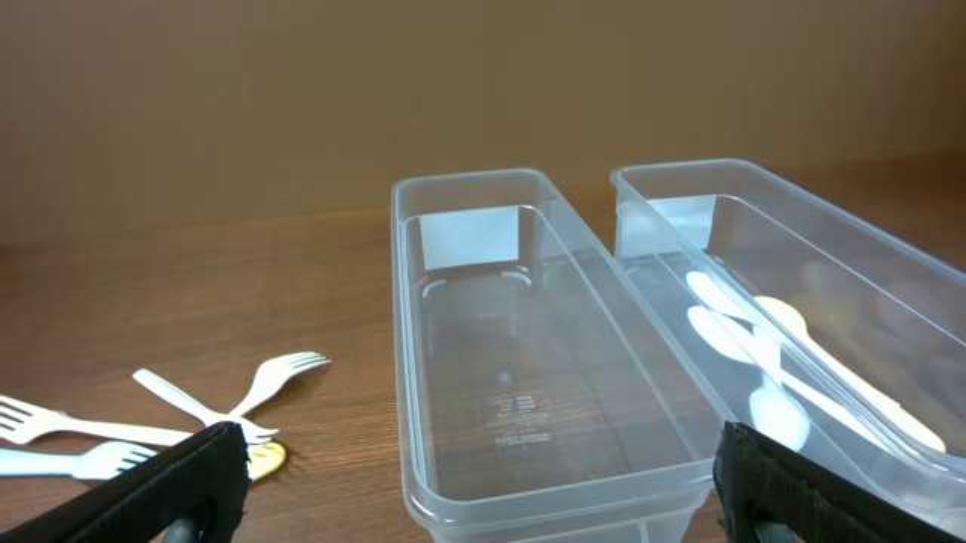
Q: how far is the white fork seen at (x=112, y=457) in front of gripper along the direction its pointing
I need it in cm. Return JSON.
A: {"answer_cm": 14.0}
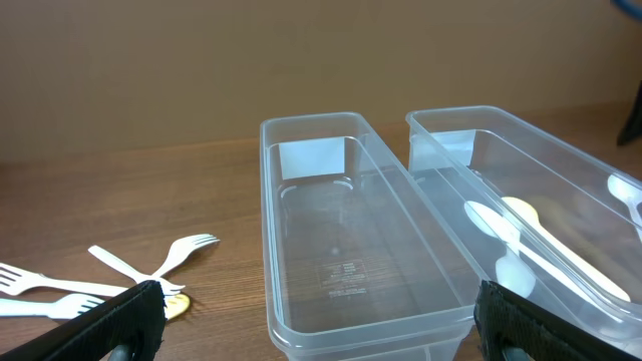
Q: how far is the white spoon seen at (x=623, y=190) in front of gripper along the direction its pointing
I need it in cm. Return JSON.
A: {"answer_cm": 18.3}
